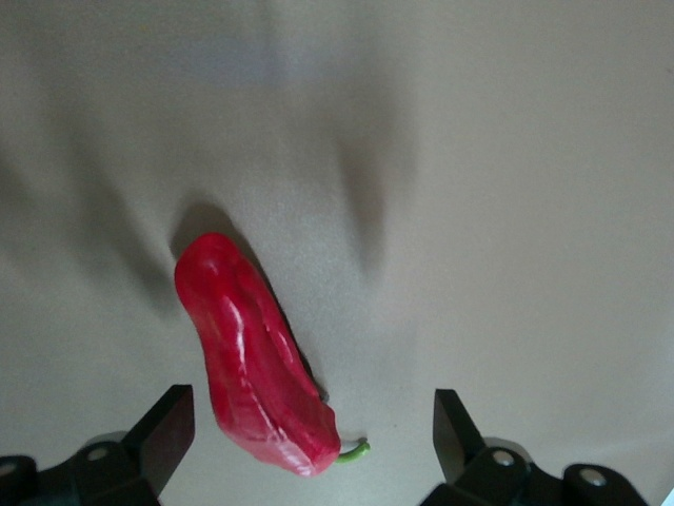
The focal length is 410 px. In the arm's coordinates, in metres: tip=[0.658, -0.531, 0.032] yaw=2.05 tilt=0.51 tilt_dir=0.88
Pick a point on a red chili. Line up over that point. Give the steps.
Red chili: pixel (268, 406)
Where the gripper would land: (305, 368)
Gap right in the picture ≈ -0.018 m
Gap up in the picture ≈ 0.004 m
Picture right, in the arm's axes = (cos(yaw), sin(yaw)) = (cos(2.05), sin(2.05)) = (-0.461, 0.887)
Picture up, in the arm's axes = (-sin(yaw), cos(yaw)) = (-0.887, -0.461)
Move = gap right × picture right + gap up × picture up = -0.018 × (-0.461, 0.887) + 0.004 × (-0.887, -0.461) = (0.005, -0.018) m
Target = tip + move = (0.658, -0.531) + (0.005, -0.018) = (0.663, -0.549) m
Length of the move = √(0.005² + (-0.018)²) = 0.019 m
Lined up to begin with (within 0.02 m)? 0.019 < 0.02, so yes
